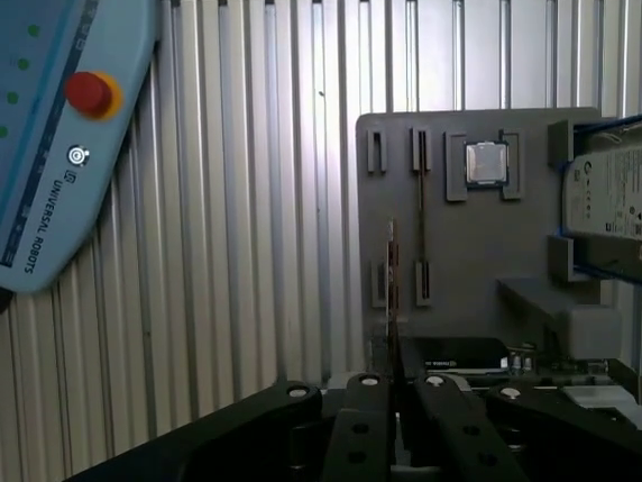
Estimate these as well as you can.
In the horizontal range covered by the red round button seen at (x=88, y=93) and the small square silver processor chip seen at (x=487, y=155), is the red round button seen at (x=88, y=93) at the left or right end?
Left
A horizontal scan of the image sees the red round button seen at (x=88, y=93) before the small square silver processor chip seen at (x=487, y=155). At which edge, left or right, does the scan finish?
Right
